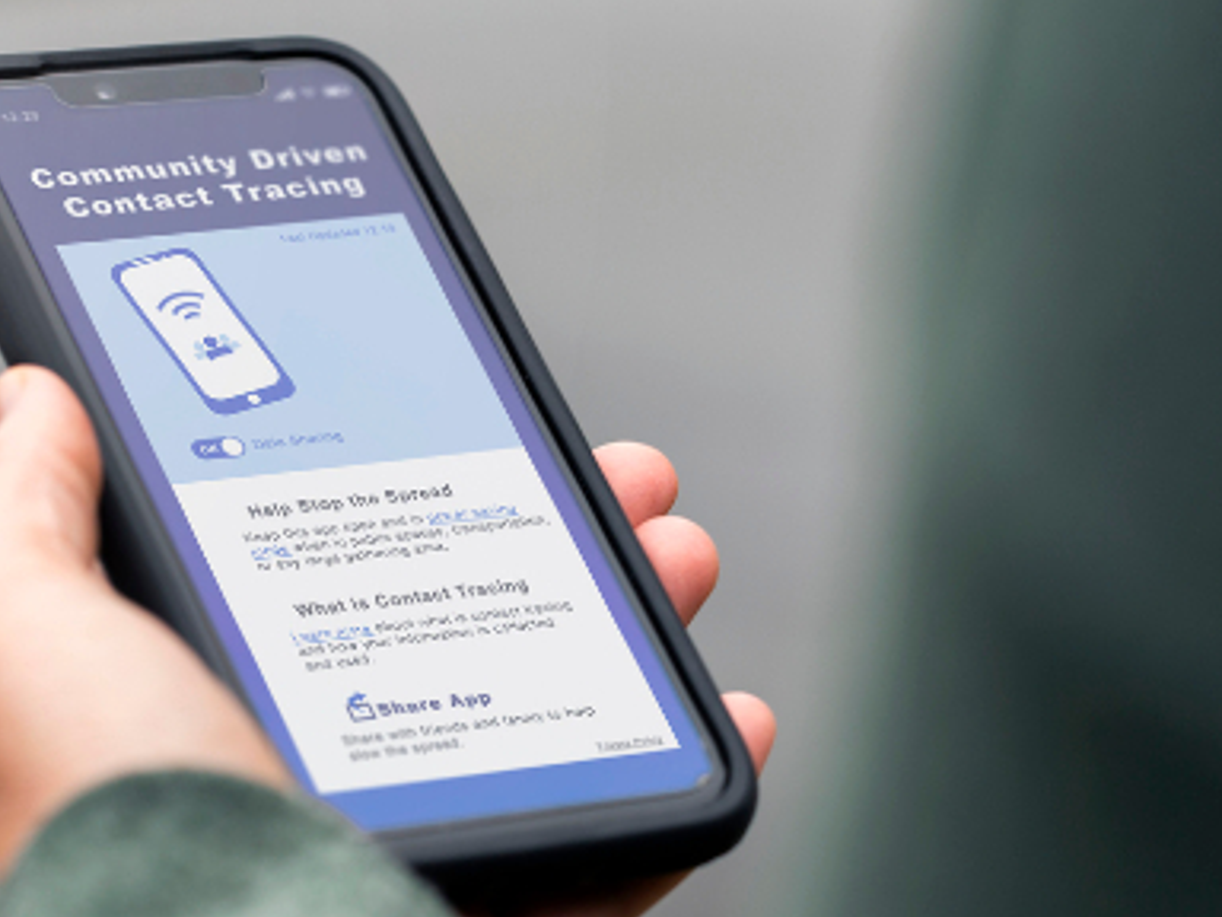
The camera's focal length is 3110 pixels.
Could you estimate how far the smartphone @ (338, 450) is from the camera (millimetres)? No need to be exact. Tell me briefly.
About 495 mm.

is the camera less than 300 mm away from the black phone case @ (170, 581)
No

How much farther away does point (192, 507) sit than point (1118, 396) (millimetres)? No need to be exact. Tell me briefly.
Roughly 227 mm.

Can you tell how far point (1194, 361) is from the camera (millimetres)? No need to be exact. Tell me briefly.
246 mm or so.

What's the distance to point (491, 909) from the camera position (millimetres)? No need to be exact. Tell me briefly.
452 mm.

